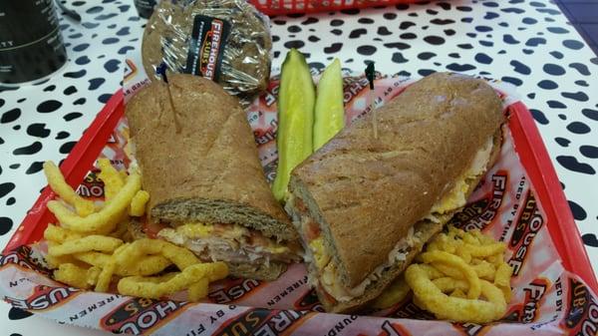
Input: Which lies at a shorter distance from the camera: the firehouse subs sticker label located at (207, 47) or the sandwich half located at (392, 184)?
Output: The sandwich half.
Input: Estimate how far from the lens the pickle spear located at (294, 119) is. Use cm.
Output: 44.5 centimetres.
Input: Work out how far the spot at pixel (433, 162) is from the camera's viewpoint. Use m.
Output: 0.372 metres.
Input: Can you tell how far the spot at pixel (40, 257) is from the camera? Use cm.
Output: 36.4 centimetres.
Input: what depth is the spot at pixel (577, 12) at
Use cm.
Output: 61.6 centimetres.
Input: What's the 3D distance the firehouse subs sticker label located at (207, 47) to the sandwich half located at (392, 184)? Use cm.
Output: 16.7 centimetres.
